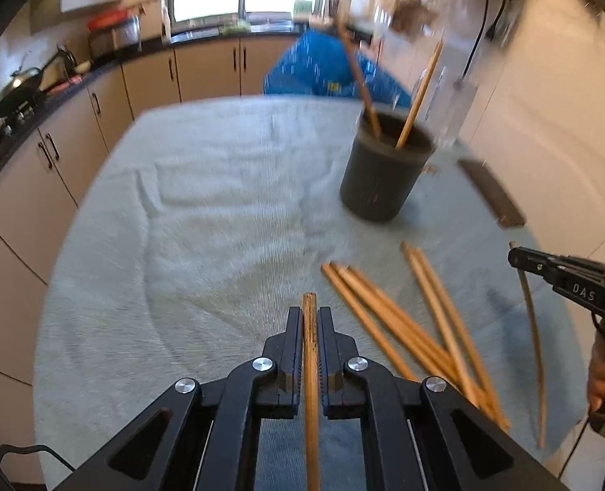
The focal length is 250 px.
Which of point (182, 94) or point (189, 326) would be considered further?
point (182, 94)

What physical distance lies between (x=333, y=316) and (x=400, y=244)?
0.113 m

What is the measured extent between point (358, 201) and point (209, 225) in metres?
0.157

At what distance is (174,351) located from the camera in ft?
0.554

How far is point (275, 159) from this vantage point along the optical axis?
32.2 centimetres

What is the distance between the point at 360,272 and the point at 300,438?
0.506ft

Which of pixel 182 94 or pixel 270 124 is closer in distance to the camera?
pixel 270 124

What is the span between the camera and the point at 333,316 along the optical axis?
0.203 meters

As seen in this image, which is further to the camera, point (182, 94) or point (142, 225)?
point (182, 94)

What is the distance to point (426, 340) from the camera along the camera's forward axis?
0.611ft

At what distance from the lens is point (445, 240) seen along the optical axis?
0.874 ft

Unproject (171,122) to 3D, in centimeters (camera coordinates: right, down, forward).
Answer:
(-24.4, -22.9, 38.1)

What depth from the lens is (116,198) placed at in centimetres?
25.8

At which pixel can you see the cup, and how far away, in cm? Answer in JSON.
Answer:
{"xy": [383, 169], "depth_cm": 21.5}

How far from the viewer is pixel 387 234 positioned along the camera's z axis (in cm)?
26.2

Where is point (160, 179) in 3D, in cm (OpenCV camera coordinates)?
(-18.6, -8.6, 28.2)

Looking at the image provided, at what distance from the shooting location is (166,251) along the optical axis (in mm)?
223

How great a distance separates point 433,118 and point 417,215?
0.280m
